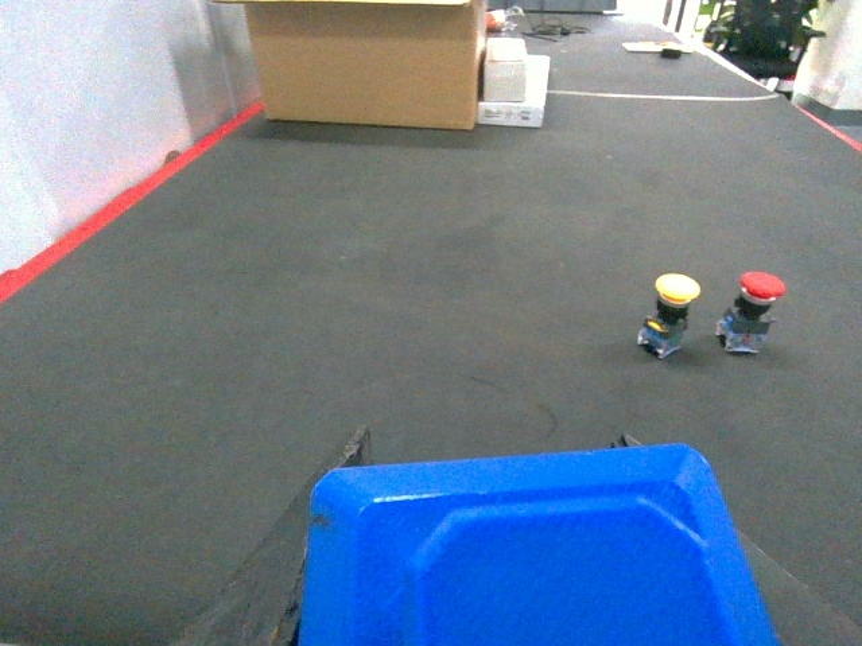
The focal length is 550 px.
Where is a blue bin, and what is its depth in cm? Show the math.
Location: (597, 548)
Edges: (309, 545), (738, 545)
Size in the image = 738 − 309 = 429 px
Actual size ≈ 4.8 cm
Depth = focal length × actual size / size in the image = 550 × 4.8 / 429 = 6.2 cm
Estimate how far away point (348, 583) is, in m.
0.06
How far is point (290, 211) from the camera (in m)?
0.82
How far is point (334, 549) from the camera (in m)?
0.06
